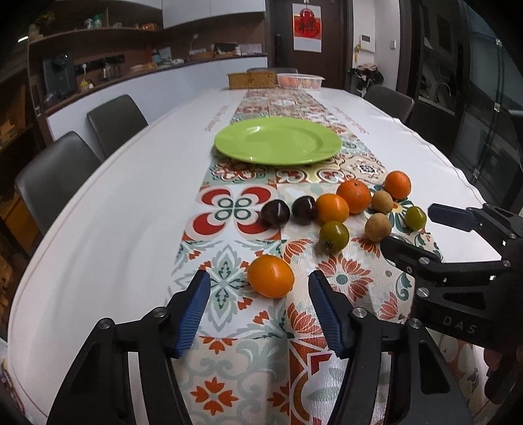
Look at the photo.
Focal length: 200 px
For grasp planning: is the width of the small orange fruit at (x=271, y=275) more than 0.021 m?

yes

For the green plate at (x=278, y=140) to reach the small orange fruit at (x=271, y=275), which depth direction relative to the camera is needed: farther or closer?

closer

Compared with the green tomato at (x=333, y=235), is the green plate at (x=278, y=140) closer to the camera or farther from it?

farther

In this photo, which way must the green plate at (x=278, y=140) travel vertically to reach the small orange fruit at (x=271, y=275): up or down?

down

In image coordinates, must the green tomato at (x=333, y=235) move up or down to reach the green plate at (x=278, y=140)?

up

